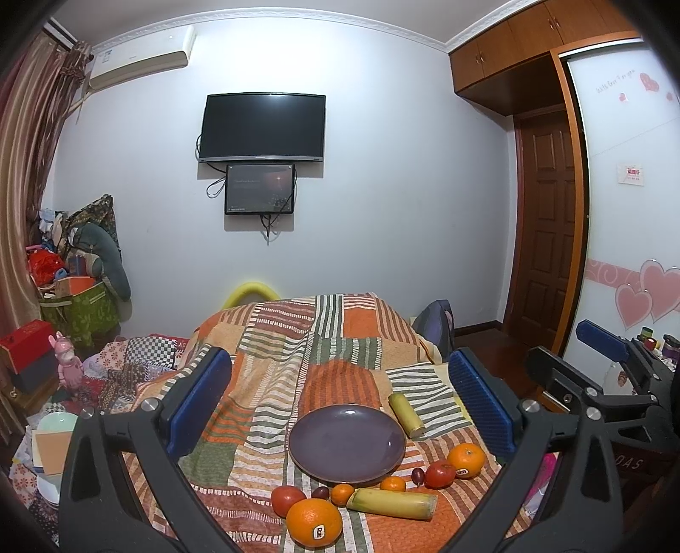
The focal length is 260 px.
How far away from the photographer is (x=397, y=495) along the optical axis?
23.3 centimetres

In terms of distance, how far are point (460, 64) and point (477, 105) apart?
0.396m

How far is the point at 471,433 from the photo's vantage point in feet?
1.195

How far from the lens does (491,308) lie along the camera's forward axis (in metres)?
2.094

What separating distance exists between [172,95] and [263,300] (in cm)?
147.0

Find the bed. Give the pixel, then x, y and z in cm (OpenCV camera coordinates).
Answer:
(336, 340), at (-1.4, 18.9, 72.6)

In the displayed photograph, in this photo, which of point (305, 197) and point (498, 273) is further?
point (498, 273)

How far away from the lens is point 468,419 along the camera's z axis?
411 mm

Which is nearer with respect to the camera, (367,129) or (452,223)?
(367,129)

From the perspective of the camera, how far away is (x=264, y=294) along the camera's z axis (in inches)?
58.98

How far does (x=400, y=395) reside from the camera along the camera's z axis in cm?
47.2

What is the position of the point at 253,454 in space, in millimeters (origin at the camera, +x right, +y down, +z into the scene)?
(-142, 291, 331)

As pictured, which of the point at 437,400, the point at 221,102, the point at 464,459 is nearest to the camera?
the point at 464,459

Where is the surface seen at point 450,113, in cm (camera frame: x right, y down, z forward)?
(83.3, -122.1, 159.5)

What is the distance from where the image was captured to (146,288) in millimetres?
1308

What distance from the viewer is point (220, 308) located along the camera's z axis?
1.472 meters

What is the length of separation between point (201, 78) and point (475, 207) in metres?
2.170

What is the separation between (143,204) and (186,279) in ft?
1.803
